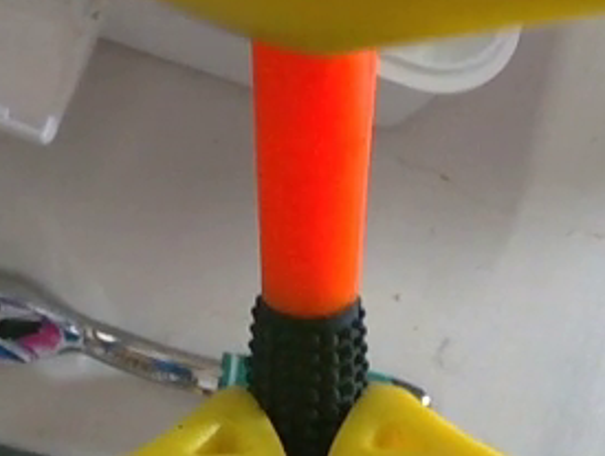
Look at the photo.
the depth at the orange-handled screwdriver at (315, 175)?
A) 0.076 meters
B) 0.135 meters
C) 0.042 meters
A) 0.076 meters
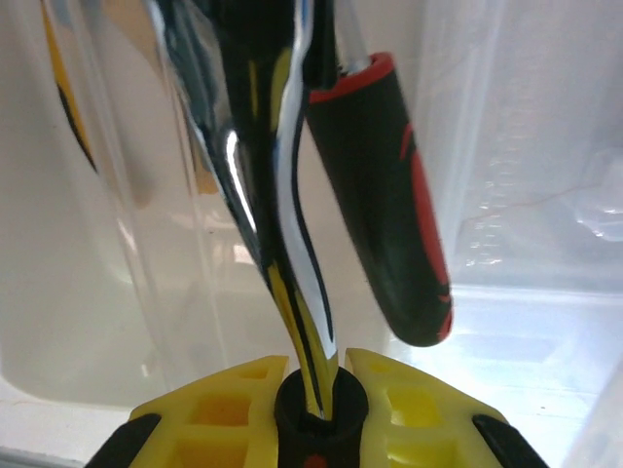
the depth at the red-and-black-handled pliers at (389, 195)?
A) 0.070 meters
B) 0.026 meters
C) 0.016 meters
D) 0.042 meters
A) 0.070 meters
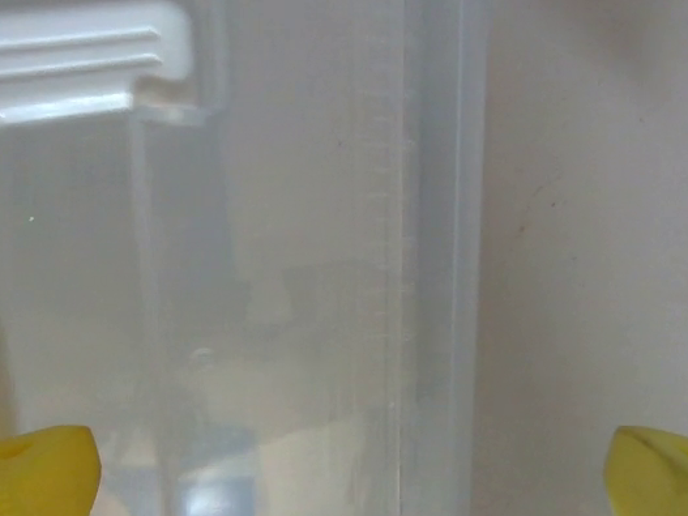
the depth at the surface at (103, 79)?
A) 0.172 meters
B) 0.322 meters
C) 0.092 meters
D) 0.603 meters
A) 0.172 meters
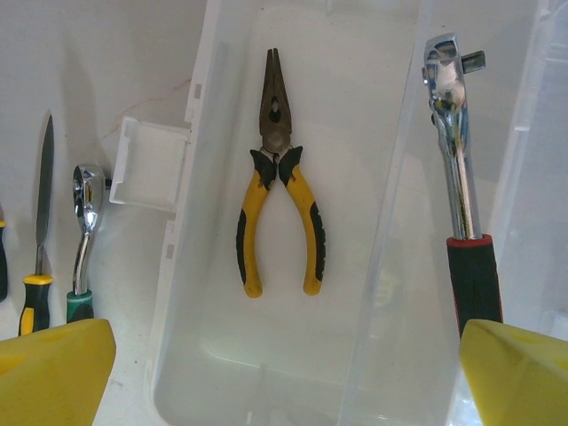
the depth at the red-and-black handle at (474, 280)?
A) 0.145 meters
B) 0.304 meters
A) 0.145 meters
